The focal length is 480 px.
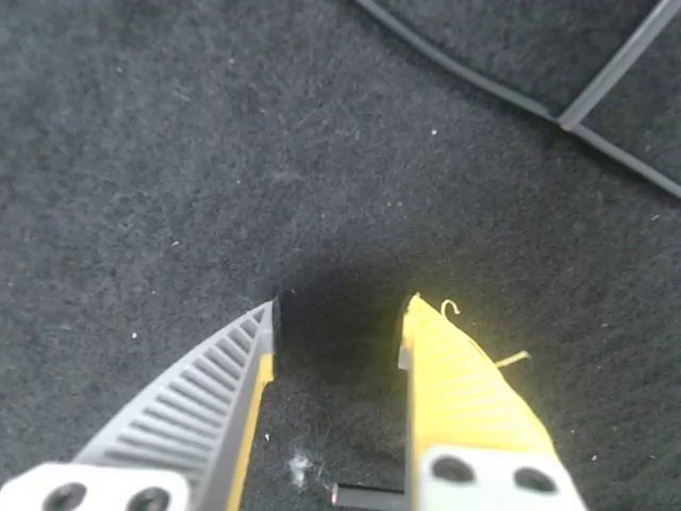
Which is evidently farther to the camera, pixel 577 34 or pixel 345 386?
pixel 345 386

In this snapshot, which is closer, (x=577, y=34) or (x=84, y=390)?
(x=577, y=34)

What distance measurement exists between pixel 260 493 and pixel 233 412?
74mm

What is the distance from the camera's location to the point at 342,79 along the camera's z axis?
10.4cm

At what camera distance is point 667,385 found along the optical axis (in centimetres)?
13.8

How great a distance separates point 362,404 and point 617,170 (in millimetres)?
87

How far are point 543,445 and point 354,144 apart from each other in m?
0.069

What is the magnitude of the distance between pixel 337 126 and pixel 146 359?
7.6 centimetres

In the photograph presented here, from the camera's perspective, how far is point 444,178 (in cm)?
11.3

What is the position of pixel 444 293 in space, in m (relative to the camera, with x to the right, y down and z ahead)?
(0.030, 0.012, 0.123)

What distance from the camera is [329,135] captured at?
108mm

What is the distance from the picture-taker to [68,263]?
4.51 inches

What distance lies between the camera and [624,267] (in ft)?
0.407

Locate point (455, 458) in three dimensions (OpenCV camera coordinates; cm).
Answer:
(1.9, 3.2, 7.4)

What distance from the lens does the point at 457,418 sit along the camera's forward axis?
0.084m

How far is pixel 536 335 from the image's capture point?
12.9cm

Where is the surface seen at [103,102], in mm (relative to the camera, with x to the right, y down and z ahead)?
(-47, -31, 103)

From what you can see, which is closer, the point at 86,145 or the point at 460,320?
the point at 86,145

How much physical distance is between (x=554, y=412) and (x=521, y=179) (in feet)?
0.231

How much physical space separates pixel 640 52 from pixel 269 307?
10.1 cm

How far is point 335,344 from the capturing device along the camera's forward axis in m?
0.126
